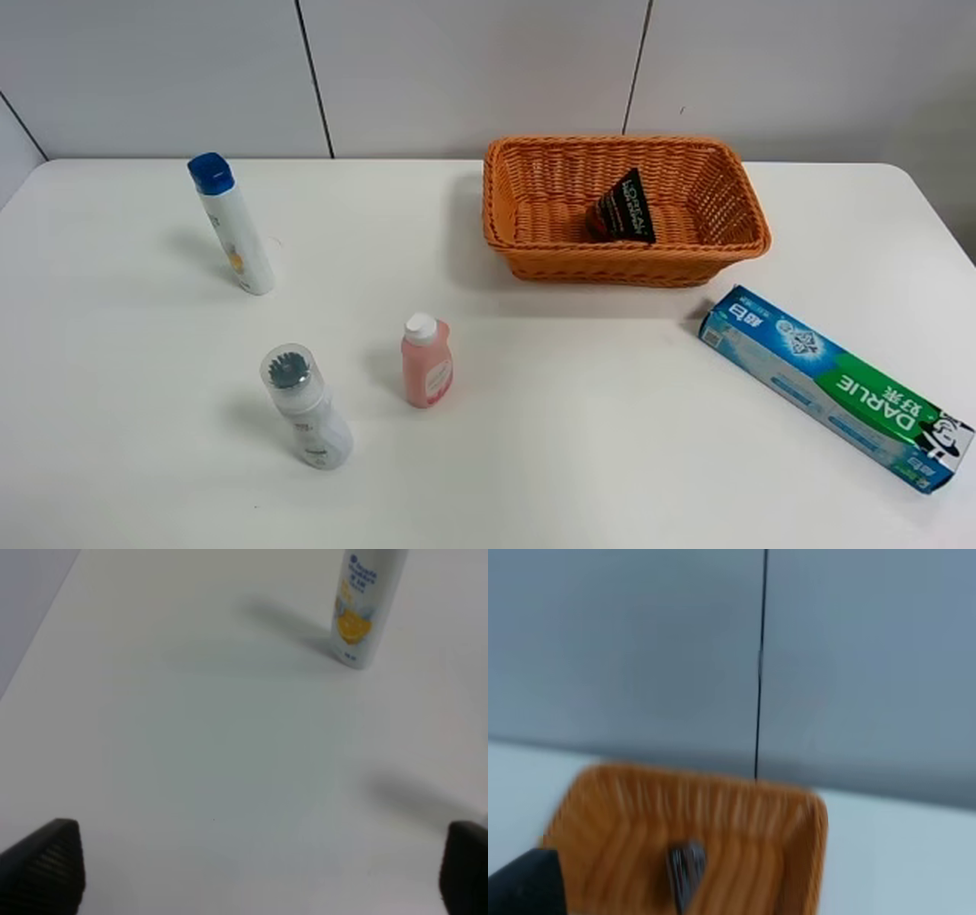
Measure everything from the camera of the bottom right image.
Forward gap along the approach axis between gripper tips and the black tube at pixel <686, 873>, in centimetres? Roughly 35.1 centimetres ahead of the tips.
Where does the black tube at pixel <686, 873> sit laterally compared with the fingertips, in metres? 0.077 metres left, approximately.
